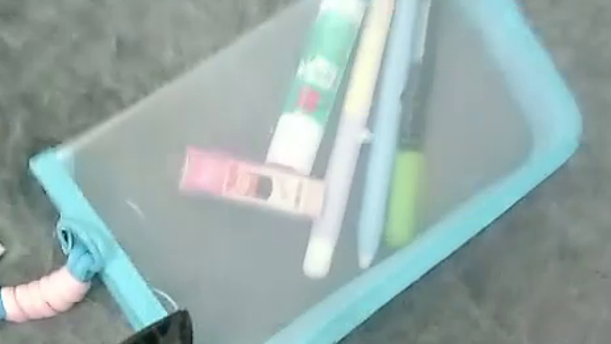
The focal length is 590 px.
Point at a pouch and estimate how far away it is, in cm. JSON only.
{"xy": [206, 280], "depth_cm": 24.8}
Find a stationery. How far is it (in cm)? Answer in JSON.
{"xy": [316, 81], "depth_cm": 26.5}
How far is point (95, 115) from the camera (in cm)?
24.8
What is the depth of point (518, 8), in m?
0.286
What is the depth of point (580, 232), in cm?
27.6
